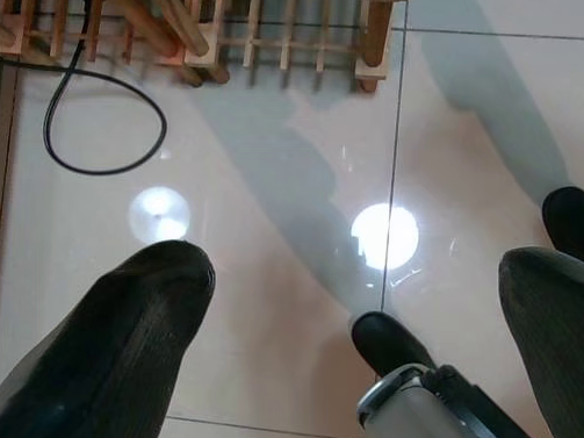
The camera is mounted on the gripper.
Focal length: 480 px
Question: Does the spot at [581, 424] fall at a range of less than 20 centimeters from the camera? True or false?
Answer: True.

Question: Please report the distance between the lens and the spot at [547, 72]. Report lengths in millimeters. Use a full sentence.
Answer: Looking through the camera, the spot at [547, 72] is about 644 millimeters away.

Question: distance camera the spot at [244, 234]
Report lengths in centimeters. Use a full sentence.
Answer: The distance between the lens and the spot at [244, 234] is 69.6 centimeters.

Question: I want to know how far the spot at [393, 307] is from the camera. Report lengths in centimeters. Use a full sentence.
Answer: From the viewpoint of this photo, the spot at [393, 307] is 66.8 centimeters away.

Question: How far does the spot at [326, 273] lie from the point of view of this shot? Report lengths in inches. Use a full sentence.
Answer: Along the camera's viewing axis, the spot at [326, 273] is 26.8 inches out.

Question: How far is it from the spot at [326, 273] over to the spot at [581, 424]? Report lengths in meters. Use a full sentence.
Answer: The actual distance between the spot at [326, 273] and the spot at [581, 424] is close to 0.611 meters.

